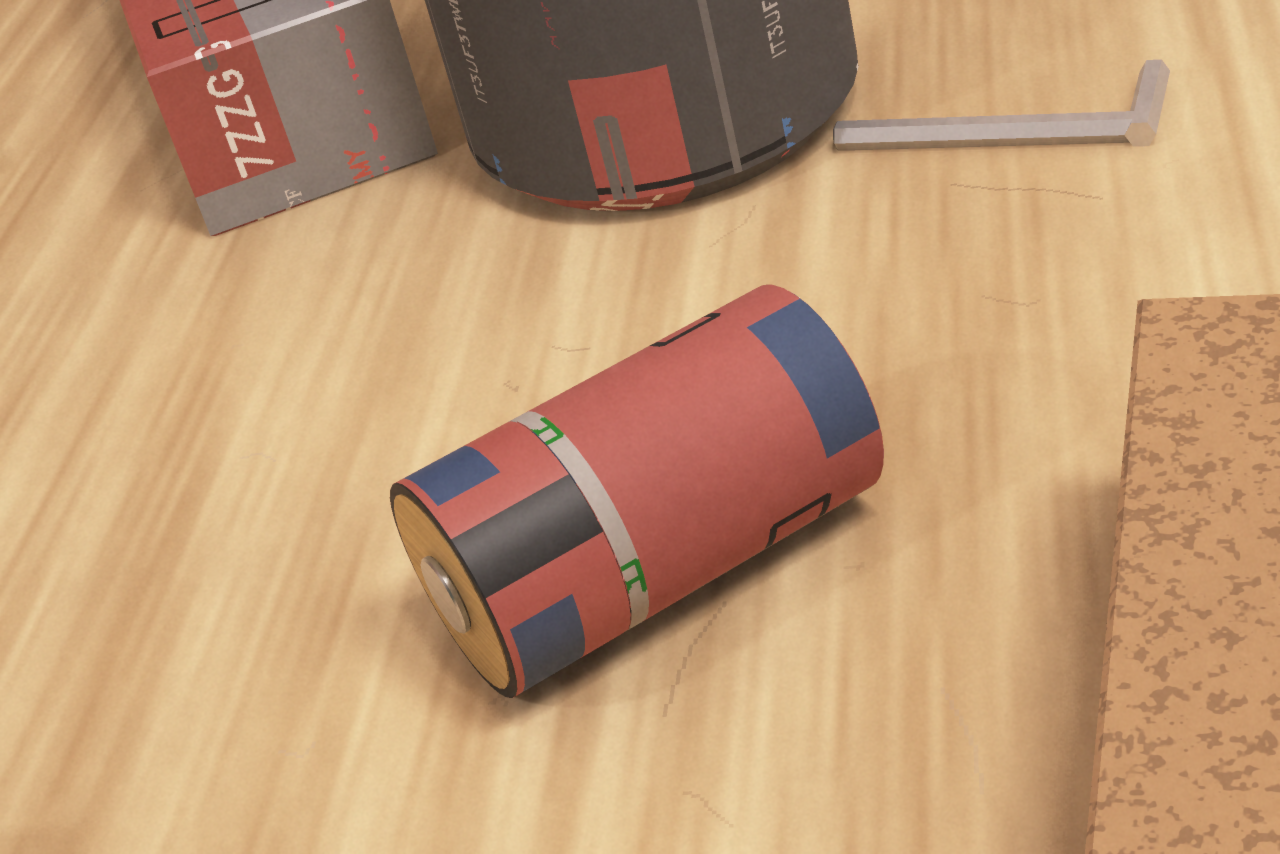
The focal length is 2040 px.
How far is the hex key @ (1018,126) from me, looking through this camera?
approx. 36.2 cm
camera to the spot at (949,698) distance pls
approx. 26.2 cm
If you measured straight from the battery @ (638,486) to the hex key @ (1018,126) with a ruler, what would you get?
approx. 13.2 cm
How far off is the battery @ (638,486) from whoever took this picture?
approx. 26.7 cm
